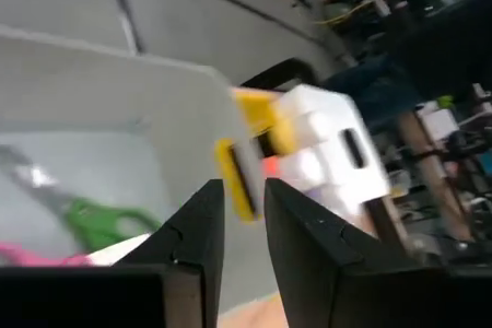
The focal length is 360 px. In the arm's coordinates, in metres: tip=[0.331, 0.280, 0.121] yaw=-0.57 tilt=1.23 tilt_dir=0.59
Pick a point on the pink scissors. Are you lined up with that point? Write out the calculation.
Pink scissors: pixel (9, 252)
Spot straight below the gripper: (47, 284)
Error right in the image ~ -0.024 m
Error up in the image ~ 0.010 m
Image right, in the arm's axes = (cos(yaw), sin(yaw)) = (cos(-0.57), sin(-0.57)) = (0.842, -0.540)
Image up, in the arm's axes = (-sin(yaw), cos(yaw)) = (0.540, 0.842)
Move = error right * image right + error up * image up = -0.024 * (0.842, -0.540) + 0.010 * (0.540, 0.842) = (-0.015, 0.021) m
Target = tip + move = (0.331, 0.280) + (-0.015, 0.021) = (0.316, 0.301) m
Distance to move = sqrt((-0.015)**2 + 0.021**2) = 0.026 m
Lined up (within 0.02 m)? 0.026 >= 0.02, so no
